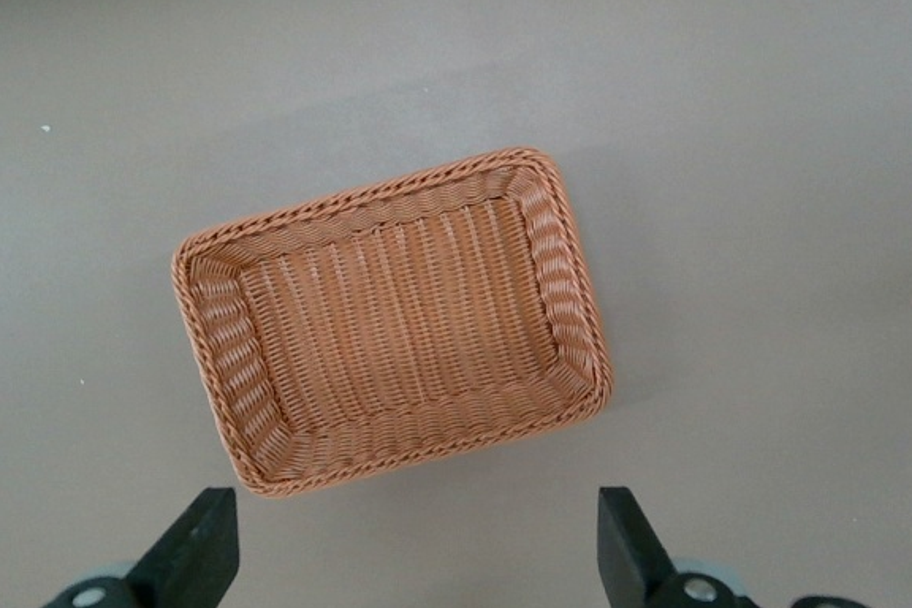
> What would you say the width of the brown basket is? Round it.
About 24 centimeters.
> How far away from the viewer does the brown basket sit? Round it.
About 58 centimeters.
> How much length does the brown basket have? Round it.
About 34 centimeters.
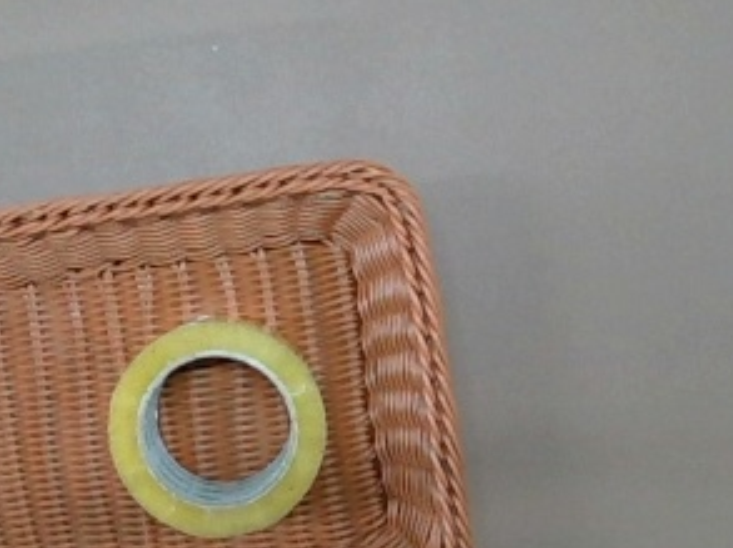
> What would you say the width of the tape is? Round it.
About 11 centimeters.
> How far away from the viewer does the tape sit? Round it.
About 50 centimeters.
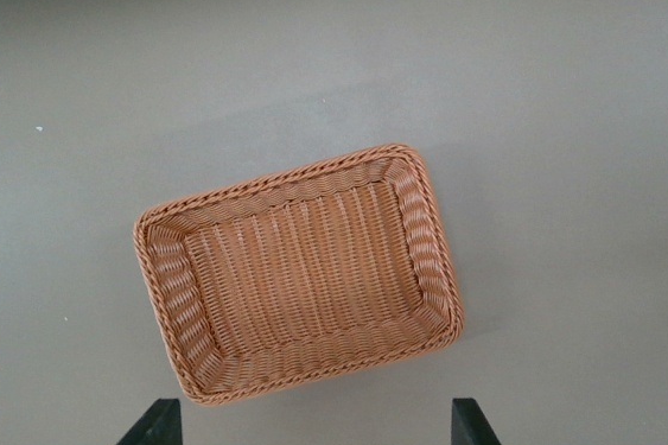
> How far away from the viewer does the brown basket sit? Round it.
About 58 centimeters.
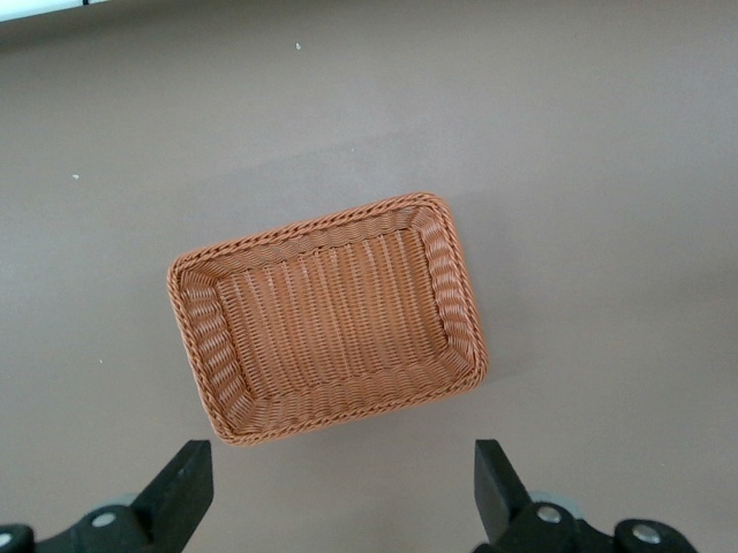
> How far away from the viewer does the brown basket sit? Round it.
About 58 centimeters.
